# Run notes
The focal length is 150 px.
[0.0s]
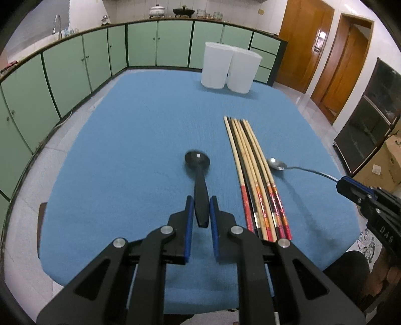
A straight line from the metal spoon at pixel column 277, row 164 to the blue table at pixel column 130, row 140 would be 9.5 in long.
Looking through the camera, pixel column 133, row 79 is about 15.1 in away.
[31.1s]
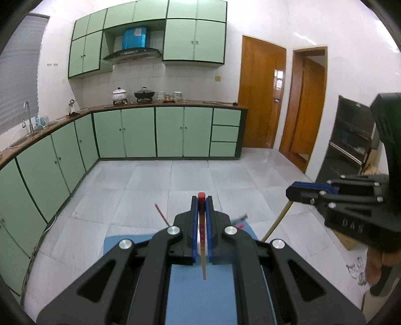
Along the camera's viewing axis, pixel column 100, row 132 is 71.1 in out.
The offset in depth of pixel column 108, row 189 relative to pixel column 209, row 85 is -29.3 in.
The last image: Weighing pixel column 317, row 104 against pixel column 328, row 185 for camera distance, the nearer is pixel column 328, row 185.
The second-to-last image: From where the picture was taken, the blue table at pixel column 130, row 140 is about 9.2 in away.
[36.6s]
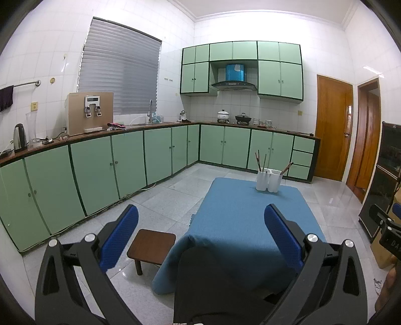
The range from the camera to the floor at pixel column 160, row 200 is 65.2 in.
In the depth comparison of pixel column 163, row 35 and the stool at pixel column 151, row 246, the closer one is the stool at pixel column 151, row 246.
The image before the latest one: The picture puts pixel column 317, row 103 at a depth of 89.1 in.
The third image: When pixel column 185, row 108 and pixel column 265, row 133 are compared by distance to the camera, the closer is pixel column 265, row 133.
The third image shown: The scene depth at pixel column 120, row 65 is 62.6 in.
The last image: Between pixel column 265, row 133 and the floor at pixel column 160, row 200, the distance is 73.5 in.
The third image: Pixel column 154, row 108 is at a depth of 95.1 in.
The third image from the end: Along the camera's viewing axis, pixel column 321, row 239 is 6.4 in out.
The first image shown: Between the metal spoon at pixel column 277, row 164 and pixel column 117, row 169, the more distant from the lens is the metal spoon at pixel column 277, row 164.
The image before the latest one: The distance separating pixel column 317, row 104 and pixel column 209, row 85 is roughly 86.3 in.
